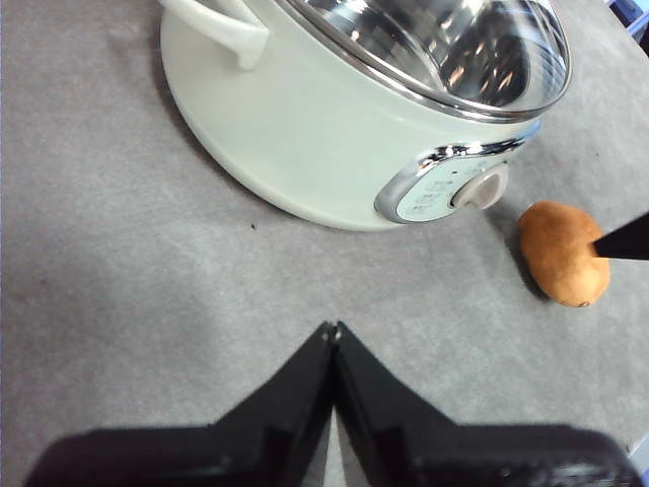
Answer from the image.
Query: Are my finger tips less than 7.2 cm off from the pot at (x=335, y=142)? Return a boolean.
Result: false
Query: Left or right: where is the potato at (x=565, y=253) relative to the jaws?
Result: right
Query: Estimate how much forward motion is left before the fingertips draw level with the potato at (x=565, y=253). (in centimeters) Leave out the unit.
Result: 23.1
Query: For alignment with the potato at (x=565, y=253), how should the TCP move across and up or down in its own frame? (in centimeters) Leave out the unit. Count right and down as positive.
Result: 18.7, 6.5
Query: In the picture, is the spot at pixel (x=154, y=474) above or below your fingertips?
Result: below
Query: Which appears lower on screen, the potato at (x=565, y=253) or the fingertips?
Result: the fingertips
